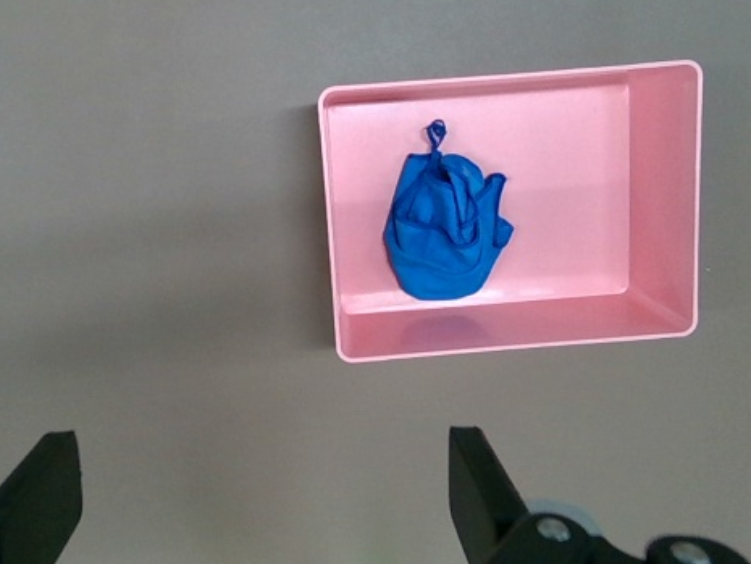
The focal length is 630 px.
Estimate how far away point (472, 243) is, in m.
0.594
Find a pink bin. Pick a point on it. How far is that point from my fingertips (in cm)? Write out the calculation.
Where the fingertips would meet: at (264, 440), depth: about 16.4 cm
Pink bin: at (595, 146), depth: about 61.7 cm
Ahead = object depth - fingertip depth = 61.7 - 16.4 = 45.3 cm
Right of the fingertips: about 29.7 cm
Down from the fingertips: about -12.6 cm
Total distance = sqrt(ahead^2 + right^2 + down^2) = sqrt(45.3^2 + 29.7^2 + (-12.6)^2) = 55.6 cm
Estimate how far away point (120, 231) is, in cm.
63.3
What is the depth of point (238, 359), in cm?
65.5
